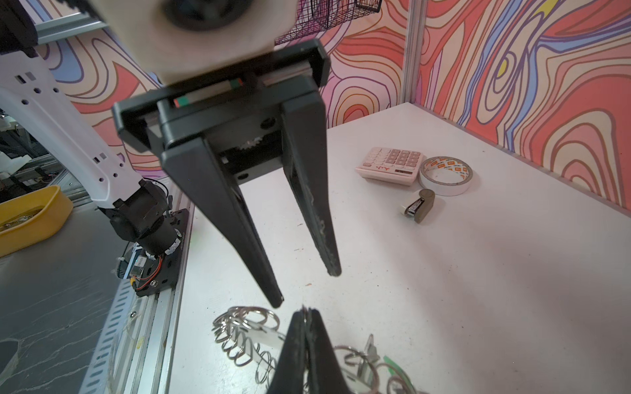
Work out how far the point at column 61, row 59 is from the camera's viewpoint. Round it. Answer: Estimated at 46 centimetres.
Distance of the point at column 423, row 367 from the lens? Round it. Answer: Roughly 27 centimetres.
How far from the camera would you say the point at column 415, row 18 is? Round it. Answer: Maybe 64 centimetres.
